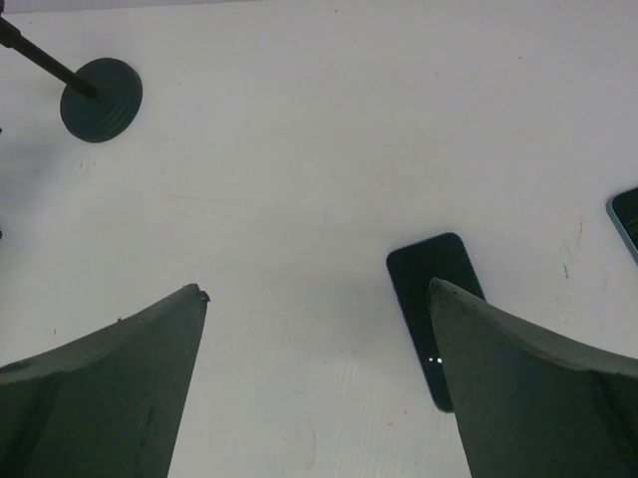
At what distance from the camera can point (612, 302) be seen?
0.32 metres

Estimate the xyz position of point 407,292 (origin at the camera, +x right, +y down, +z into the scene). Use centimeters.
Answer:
(7.9, 4.3, 35.1)

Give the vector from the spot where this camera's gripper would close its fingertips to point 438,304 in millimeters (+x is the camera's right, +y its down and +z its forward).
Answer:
(44, 4, -10)

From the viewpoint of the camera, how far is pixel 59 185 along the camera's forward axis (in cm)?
48.6

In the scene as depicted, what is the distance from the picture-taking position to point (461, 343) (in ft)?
0.39

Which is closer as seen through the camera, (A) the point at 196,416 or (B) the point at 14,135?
(A) the point at 196,416

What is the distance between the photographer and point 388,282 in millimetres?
363

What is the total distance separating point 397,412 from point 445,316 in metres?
0.24

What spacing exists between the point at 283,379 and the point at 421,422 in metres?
0.13

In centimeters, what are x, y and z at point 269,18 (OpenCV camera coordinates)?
(-6.0, -27.0, 46.1)

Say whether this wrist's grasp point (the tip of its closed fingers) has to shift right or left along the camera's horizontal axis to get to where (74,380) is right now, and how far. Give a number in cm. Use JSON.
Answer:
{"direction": "left", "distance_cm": 4.4}

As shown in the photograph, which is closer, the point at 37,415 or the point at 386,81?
the point at 37,415

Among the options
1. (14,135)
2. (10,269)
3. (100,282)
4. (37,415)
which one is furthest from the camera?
(14,135)

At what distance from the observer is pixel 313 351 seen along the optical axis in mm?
367

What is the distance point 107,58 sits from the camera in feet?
1.62

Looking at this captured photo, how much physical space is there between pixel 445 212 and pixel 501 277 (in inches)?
3.01

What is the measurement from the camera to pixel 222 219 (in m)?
0.42

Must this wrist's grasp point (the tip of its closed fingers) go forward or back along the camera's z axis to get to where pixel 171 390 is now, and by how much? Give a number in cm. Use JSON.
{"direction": "back", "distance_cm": 3.4}

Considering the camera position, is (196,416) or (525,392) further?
(196,416)

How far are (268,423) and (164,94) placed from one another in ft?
1.30

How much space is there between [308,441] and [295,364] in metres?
0.07

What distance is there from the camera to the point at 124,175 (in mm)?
464

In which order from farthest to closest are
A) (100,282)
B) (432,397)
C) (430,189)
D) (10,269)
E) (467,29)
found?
(10,269)
(100,282)
(467,29)
(430,189)
(432,397)

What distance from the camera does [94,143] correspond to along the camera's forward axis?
19.14 inches

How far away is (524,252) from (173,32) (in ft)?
1.59

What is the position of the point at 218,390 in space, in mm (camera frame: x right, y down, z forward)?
(-100, 144, 381)

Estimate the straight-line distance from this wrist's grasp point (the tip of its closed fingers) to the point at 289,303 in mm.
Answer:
238
